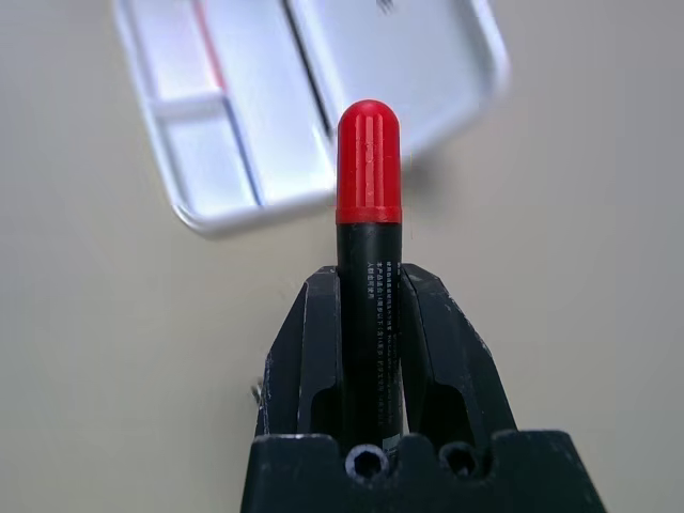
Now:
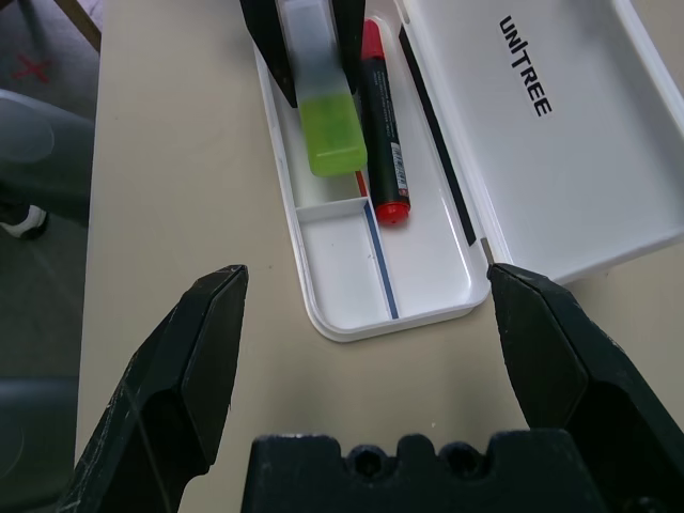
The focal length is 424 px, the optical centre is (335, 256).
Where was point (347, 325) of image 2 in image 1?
[212, 212]
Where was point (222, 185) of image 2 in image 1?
[69, 80]
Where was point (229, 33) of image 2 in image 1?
out of view
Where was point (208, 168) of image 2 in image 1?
[50, 60]
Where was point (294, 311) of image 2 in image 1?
[160, 206]
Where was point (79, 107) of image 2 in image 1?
out of view
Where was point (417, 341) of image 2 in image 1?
[281, 228]
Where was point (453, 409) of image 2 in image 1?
hidden
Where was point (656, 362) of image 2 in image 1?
[483, 236]
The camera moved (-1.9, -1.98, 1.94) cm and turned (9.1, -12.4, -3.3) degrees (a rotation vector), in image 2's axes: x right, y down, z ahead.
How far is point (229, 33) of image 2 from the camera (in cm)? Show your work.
In image 1: out of view, so can't triangulate
Estimated depth ≈ 24.8 cm
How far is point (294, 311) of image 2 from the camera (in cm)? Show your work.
In image 1: (160, 206)
Lens distortion: small
Corrected for the turn = (160, 206) rotated by (-9.1, 12.4, 3.3) degrees = (262, 268)
Disparity in y = 268 - 311 = -43 px
Pixels from centre = 268 - 256 = 12 px
Depth = (focal length · move down - pixels from centre · move ahead) / disparity = (424 · (-1.98) - 12 · 1.94) / (-43) = (-839.52 - 23.28) / (-43) = -862.8 / (-43) = 20.1 cm
